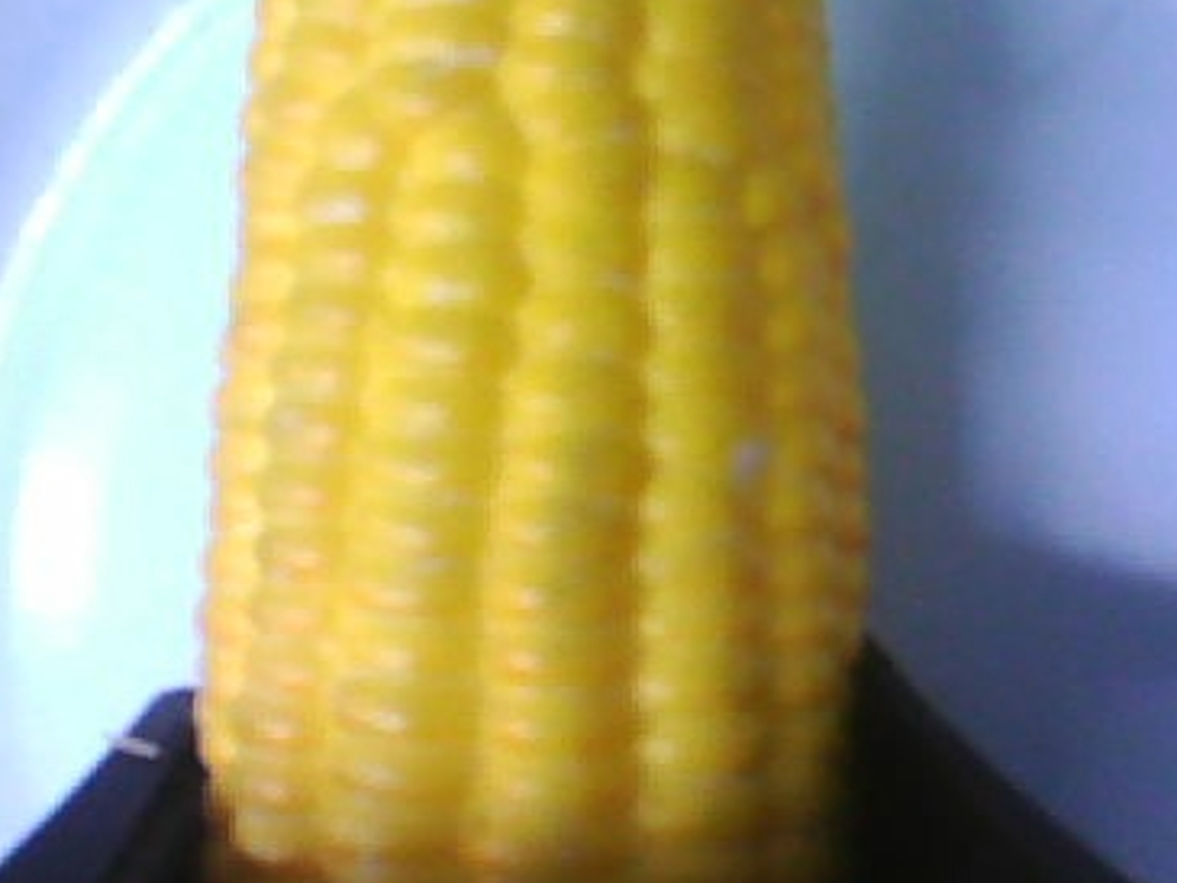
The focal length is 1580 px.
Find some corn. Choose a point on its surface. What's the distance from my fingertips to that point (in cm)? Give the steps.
Where the fingertips would meet: pixel (539, 800), depth ≈ 11.7 cm
Corn: pixel (543, 539), depth ≈ 9.5 cm
Forward = object depth - fingertip depth = 9.5 - 11.7 = -2.2 cm
Right of the fingertips ≈ 0.0 cm
Down from the fingertips ≈ -2.1 cm
Distance = √(forward² + right² + down²) = √((-2.2)² + 0.0² + (-2.1)²) = 3.0 cm
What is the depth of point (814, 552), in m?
0.10
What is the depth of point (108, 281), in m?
0.18
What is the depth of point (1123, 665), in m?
0.13
